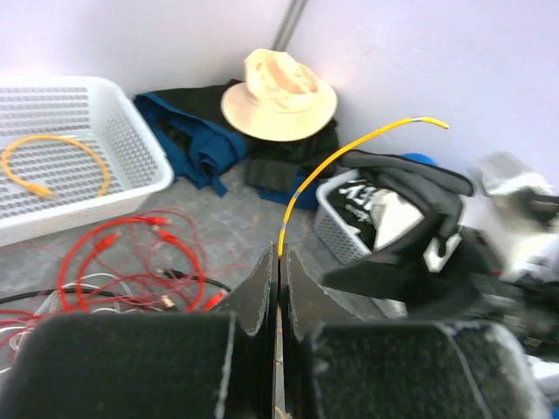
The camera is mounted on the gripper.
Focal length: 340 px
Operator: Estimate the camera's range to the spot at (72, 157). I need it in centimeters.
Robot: 59 cm, roughly.
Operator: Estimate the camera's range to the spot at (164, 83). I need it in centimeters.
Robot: 74 cm, roughly.
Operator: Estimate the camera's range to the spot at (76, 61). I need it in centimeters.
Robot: 58 cm, roughly.
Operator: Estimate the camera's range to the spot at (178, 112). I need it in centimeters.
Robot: 67 cm, roughly.
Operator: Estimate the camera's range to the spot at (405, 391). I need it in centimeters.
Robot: 3 cm, roughly.
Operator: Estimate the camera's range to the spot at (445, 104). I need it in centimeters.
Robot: 68 cm, roughly.
